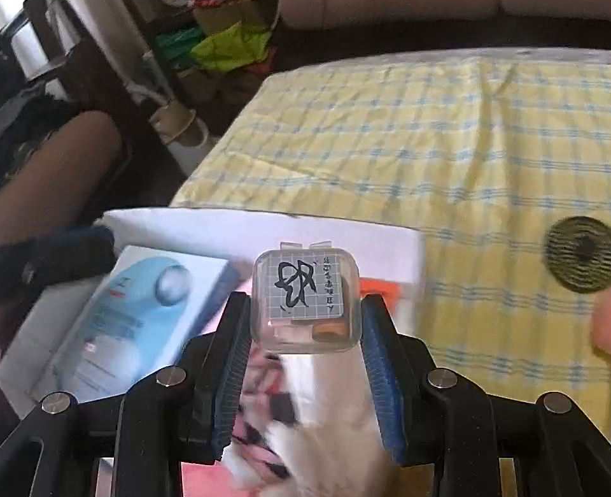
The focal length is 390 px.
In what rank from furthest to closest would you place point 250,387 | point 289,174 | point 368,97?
point 368,97 → point 289,174 → point 250,387

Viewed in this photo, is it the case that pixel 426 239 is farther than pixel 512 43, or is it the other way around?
pixel 512 43

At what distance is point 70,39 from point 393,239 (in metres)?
1.140

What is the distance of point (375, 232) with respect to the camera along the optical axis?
223 millimetres

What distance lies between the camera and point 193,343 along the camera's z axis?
0.313ft

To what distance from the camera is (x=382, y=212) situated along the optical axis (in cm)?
32.1

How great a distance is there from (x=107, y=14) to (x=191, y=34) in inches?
15.38

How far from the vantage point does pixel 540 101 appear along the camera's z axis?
33.8cm

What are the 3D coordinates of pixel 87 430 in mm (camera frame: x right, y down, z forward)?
(-46, 40, 68)

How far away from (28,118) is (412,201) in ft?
2.879

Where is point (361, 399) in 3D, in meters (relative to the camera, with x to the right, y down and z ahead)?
(0.028, 0.076, 0.185)

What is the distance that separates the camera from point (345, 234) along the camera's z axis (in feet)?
0.778

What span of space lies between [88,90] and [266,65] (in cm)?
66.1

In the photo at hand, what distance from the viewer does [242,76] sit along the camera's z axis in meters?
1.309

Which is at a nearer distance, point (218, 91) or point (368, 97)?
point (368, 97)

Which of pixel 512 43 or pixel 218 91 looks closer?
pixel 512 43

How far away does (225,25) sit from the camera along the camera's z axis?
3.872ft

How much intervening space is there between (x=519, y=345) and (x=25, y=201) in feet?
2.754

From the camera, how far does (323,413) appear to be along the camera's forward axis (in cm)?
18.8

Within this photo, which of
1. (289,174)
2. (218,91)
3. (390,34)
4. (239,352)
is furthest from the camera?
(218,91)

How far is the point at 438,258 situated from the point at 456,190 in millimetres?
70

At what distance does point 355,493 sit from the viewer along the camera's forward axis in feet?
0.537

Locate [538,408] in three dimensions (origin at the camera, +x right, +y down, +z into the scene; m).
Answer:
(0.050, 0.037, 0.070)
